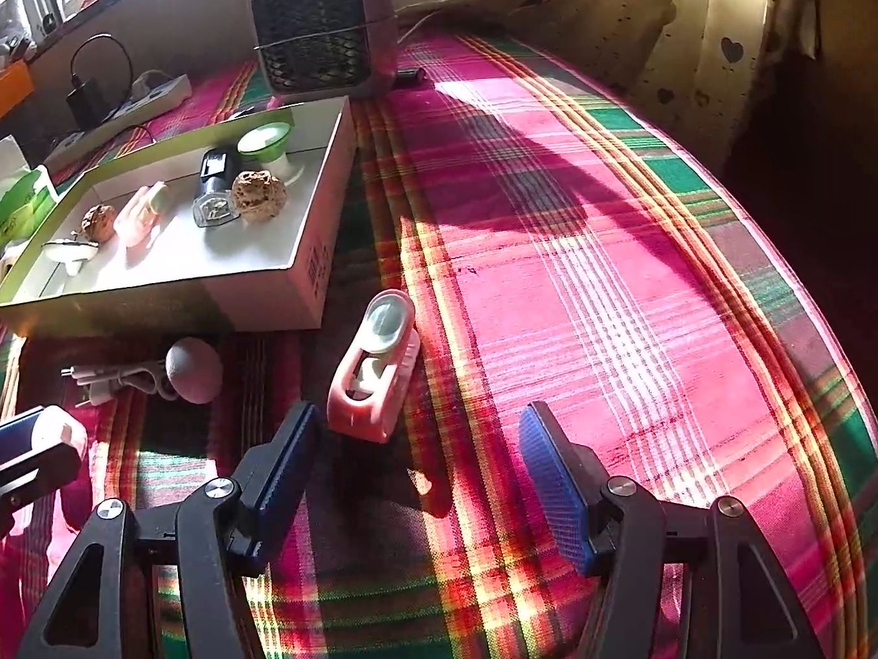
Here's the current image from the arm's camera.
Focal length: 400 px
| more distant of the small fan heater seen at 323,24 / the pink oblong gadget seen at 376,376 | small fan heater |
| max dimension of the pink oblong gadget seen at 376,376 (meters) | 0.050 |
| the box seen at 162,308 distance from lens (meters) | 0.140 |
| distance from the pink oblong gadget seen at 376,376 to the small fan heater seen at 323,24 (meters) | 0.260 |
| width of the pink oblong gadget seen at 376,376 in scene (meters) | 0.022 |
